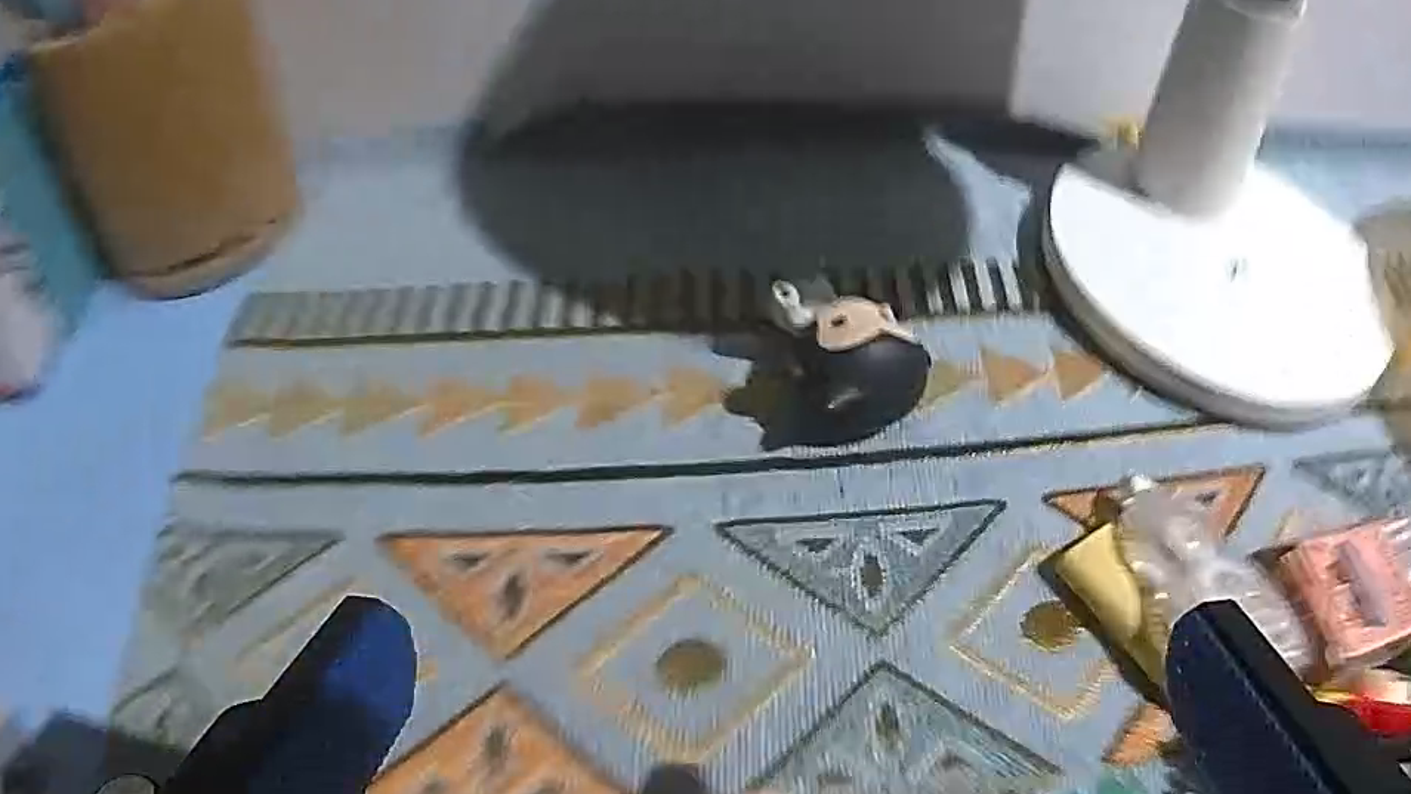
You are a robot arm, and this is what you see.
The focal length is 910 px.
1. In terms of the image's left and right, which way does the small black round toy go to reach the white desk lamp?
right
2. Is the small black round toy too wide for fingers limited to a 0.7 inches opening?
yes
